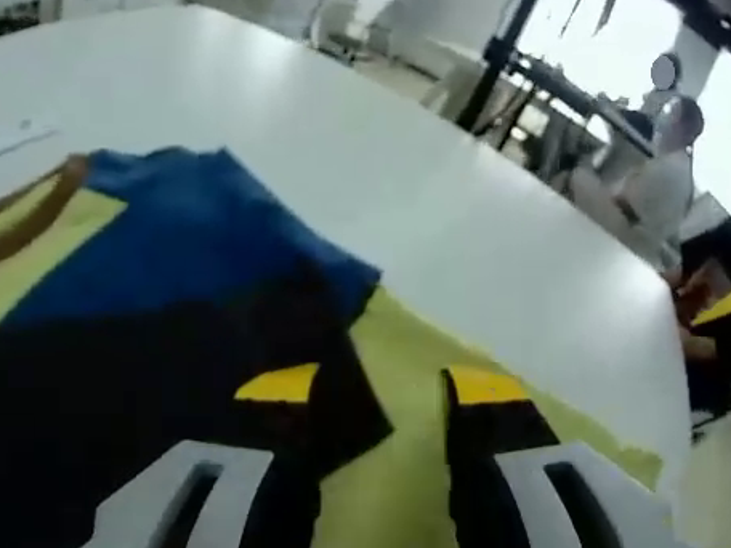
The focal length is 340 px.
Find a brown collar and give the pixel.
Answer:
[2, 213]

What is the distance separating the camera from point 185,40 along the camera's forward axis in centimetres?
38.3

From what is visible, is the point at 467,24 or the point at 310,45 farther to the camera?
the point at 467,24

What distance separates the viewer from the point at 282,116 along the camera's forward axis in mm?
293

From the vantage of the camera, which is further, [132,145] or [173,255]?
[132,145]

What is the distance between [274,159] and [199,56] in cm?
27.2

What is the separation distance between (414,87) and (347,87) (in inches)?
140.18

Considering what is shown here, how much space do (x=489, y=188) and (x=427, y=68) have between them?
14.636 ft

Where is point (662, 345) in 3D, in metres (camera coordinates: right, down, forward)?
(0.296, 0.086, 0.242)

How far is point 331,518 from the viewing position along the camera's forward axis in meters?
0.10

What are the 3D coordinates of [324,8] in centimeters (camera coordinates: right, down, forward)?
(-31.2, -182.2, 183.8)

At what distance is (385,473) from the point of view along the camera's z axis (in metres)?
0.12

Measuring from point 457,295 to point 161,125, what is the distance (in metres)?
0.26

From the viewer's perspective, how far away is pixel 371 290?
170 millimetres

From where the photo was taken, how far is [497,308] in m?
0.21

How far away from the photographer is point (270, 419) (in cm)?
8.7

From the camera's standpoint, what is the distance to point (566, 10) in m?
0.97
